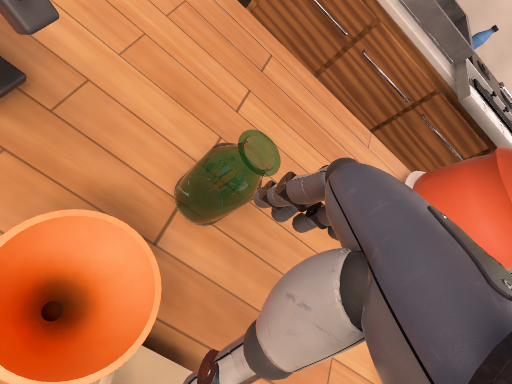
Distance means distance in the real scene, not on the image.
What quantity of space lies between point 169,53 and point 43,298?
39.8cm

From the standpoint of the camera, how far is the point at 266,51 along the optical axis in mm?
692

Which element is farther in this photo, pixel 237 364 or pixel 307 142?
pixel 307 142

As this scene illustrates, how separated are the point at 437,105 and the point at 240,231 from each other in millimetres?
1692

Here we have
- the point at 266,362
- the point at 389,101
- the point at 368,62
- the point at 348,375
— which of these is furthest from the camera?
the point at 389,101

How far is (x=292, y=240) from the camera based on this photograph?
53.5cm

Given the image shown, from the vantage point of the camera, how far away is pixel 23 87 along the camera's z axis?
37.8cm

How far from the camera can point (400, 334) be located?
0.074 metres

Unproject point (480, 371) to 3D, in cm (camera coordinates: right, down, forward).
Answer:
(4.1, 3.3, 6.0)

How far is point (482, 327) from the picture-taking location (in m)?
0.067

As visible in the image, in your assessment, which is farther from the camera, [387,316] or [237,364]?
[237,364]

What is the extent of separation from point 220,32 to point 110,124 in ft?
1.046

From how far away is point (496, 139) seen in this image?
62.26 inches

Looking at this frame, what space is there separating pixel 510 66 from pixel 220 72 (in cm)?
245.3

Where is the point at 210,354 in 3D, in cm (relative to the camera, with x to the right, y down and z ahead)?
(-2.0, 7.1, 14.3)

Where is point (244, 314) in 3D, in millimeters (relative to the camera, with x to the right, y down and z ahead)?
(-15, 162, 435)

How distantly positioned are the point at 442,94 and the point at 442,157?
0.428 metres

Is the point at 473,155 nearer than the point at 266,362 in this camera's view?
No

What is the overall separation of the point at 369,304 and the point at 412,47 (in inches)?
72.58

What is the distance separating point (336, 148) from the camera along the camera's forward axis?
0.711 metres

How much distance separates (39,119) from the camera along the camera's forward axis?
375 millimetres

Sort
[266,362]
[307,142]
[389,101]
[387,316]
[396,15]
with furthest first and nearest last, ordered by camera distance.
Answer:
[389,101], [396,15], [307,142], [266,362], [387,316]

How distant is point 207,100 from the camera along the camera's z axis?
540 millimetres
